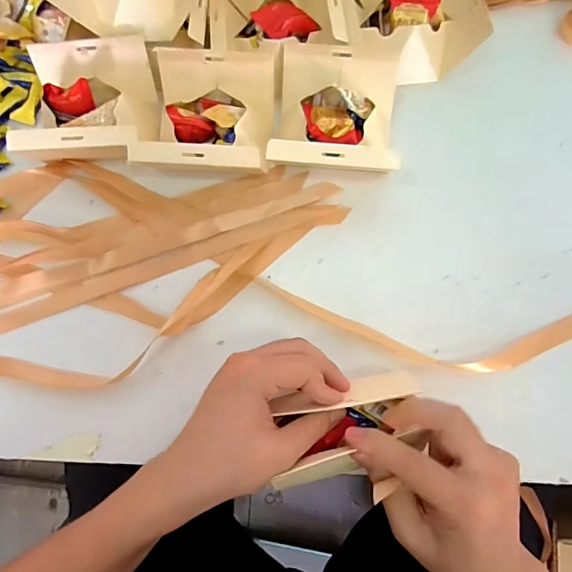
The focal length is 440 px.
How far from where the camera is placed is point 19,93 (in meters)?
0.529

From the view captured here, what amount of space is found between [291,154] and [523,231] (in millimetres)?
258

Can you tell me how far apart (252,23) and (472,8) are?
0.251 metres

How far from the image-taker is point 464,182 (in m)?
0.479

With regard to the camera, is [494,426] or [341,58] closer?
[494,426]

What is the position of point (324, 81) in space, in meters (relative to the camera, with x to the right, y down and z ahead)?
(0.042, -0.227, 0.486)

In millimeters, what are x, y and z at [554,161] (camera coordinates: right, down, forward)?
(300, -139, 487)

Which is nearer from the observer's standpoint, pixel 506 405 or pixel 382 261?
pixel 506 405

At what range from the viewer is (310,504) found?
3.282 feet

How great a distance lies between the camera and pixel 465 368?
0.407m

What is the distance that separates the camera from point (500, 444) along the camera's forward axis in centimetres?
37.3

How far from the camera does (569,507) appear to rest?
1.022 m

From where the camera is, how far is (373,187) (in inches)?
18.51

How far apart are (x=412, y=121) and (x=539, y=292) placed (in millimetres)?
231

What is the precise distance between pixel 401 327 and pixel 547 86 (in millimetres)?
356

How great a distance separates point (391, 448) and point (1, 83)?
0.586 meters

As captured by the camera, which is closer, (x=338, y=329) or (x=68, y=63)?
(x=338, y=329)

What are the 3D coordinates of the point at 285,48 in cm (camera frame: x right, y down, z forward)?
(-0.1, -25.8, 47.7)

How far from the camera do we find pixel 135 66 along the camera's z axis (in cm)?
49.8

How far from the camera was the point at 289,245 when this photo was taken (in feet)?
1.496

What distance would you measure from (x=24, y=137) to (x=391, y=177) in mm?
369
